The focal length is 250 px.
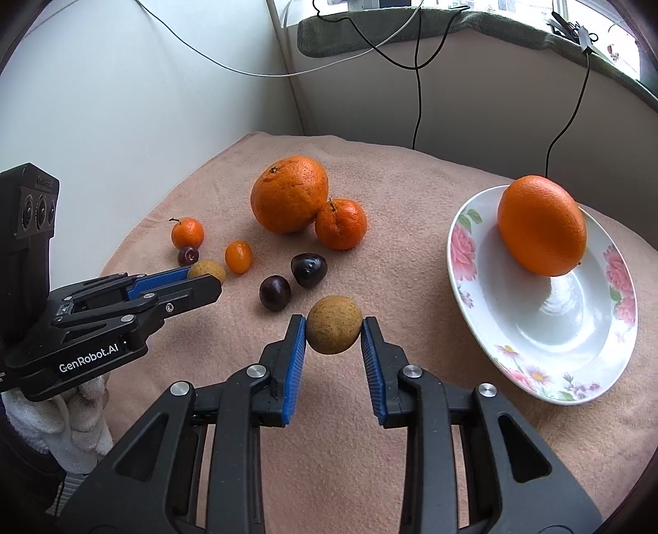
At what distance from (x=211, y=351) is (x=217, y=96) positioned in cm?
37.9

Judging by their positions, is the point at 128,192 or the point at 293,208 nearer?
the point at 293,208

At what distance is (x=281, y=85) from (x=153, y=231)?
0.372 meters

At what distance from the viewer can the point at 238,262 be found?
201 millimetres

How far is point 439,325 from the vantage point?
0.488 feet

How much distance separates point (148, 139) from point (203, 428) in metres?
0.361

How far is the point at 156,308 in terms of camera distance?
10.4 cm

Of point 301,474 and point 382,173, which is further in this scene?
point 382,173

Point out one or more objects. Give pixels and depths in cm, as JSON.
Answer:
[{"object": "tabletop", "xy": [411, 197], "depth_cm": 22.6}]

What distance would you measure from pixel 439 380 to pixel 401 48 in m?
0.420

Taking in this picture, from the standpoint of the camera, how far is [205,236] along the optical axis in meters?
0.250

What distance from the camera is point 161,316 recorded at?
0.353 ft

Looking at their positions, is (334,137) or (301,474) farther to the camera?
(334,137)

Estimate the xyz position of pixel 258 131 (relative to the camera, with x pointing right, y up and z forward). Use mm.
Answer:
(-136, 244, 423)

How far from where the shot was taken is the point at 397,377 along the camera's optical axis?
7.7 centimetres

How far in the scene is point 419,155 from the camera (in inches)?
10.60

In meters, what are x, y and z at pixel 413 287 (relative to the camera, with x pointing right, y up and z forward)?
(0.058, -0.019, 0.170)

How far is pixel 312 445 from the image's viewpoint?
0.377 ft
